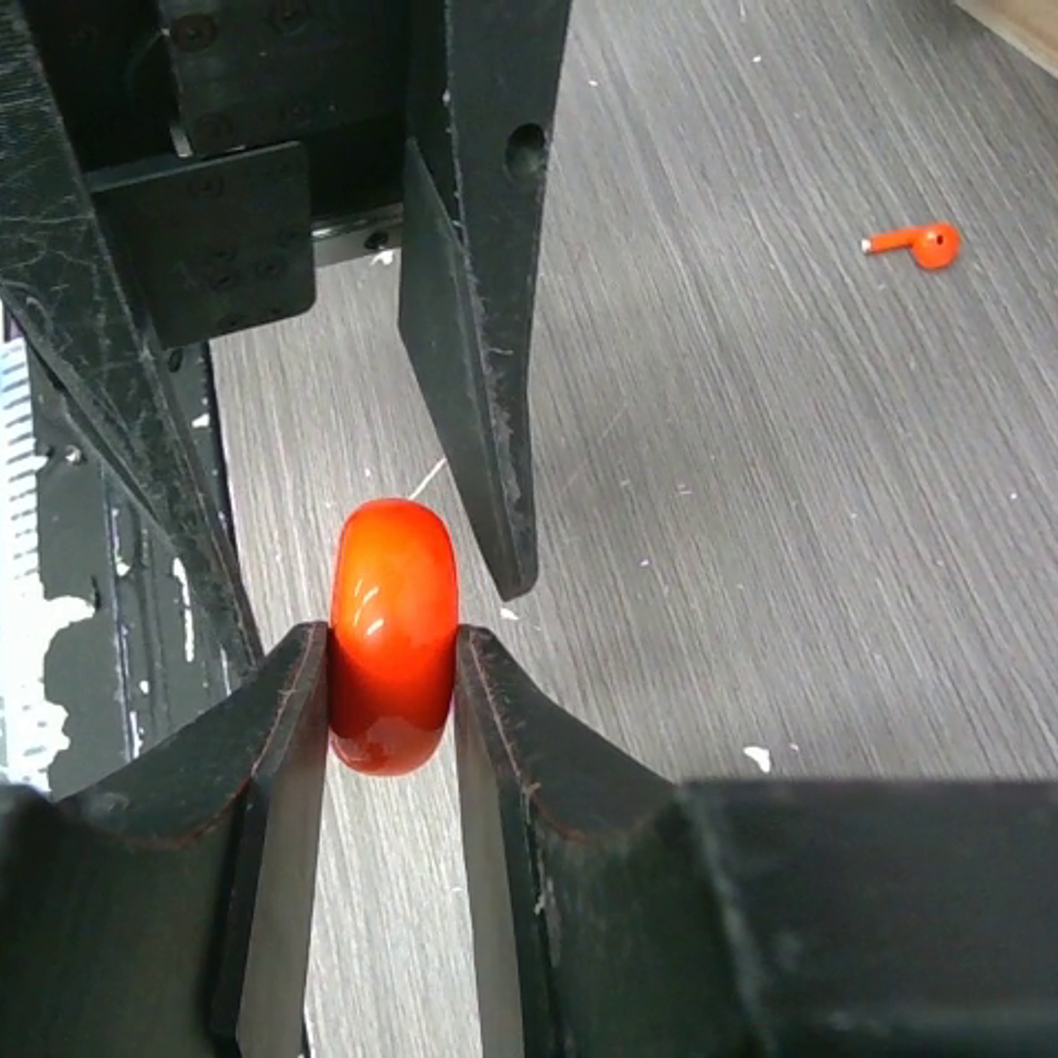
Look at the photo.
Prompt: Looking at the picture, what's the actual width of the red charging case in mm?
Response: 20

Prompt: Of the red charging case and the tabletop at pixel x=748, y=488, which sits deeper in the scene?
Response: tabletop

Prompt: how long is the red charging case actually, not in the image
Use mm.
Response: 46

